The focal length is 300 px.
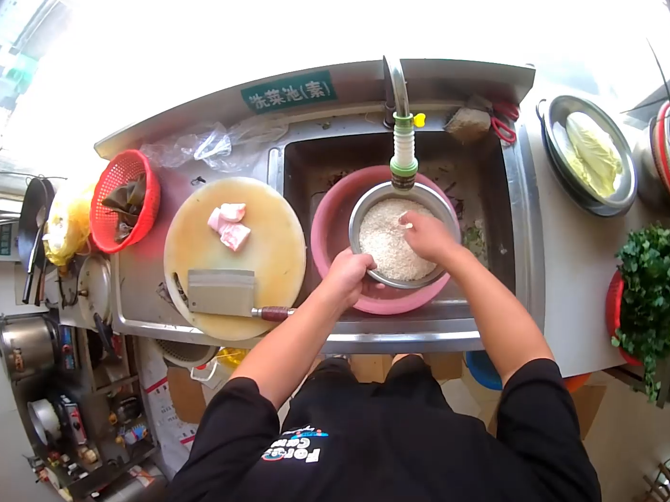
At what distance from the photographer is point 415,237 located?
47.2cm

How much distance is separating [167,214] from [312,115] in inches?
18.38

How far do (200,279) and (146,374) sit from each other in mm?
1548

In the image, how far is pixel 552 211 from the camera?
0.525 metres

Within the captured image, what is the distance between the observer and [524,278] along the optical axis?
0.535 meters

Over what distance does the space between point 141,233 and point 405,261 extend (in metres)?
0.640

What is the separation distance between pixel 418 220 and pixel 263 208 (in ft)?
1.060

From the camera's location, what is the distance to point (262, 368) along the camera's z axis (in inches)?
14.06

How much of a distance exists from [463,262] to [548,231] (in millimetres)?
314

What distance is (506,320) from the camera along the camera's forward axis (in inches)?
13.06

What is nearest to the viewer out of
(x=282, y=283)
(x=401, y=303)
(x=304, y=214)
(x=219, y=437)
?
(x=219, y=437)

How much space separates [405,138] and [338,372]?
1.935 ft

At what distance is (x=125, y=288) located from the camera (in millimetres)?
717

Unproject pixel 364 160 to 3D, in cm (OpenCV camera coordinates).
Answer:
(10.7, -33.7, 105.8)

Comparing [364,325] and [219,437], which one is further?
[364,325]

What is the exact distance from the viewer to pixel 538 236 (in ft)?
1.737

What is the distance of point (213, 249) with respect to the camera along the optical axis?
2.073ft

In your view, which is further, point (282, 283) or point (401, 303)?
point (401, 303)

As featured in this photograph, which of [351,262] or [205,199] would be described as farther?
[205,199]

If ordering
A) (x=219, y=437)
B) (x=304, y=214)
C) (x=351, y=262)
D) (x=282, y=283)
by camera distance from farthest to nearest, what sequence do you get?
(x=304, y=214) → (x=282, y=283) → (x=351, y=262) → (x=219, y=437)

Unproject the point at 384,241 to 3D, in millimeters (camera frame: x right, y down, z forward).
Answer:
(96, -18, 563)

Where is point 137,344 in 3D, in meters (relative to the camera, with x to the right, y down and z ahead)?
(-1.330, 0.596, 1.580)

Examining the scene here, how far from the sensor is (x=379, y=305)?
68.1 cm
